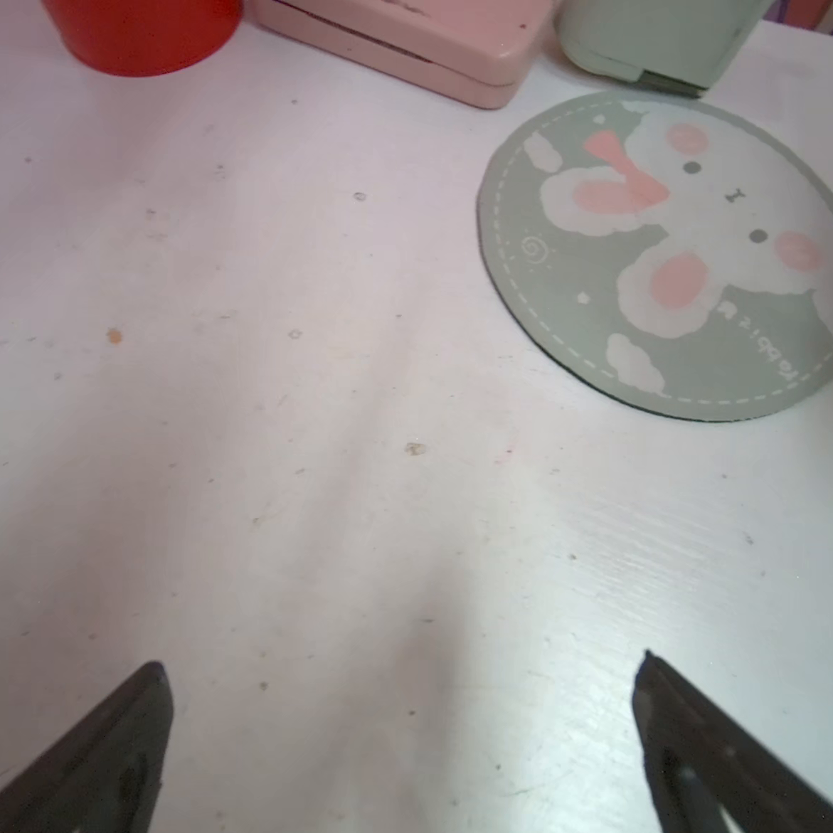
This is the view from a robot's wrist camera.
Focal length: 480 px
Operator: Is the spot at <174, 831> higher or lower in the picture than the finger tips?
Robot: Lower.
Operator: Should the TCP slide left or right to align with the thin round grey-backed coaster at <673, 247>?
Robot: Right.
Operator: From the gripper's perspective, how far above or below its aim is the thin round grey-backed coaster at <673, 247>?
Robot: 5.5 cm up.
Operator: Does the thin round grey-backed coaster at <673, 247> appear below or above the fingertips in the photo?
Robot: Above.
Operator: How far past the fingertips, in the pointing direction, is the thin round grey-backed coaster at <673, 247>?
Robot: 16.7 cm.
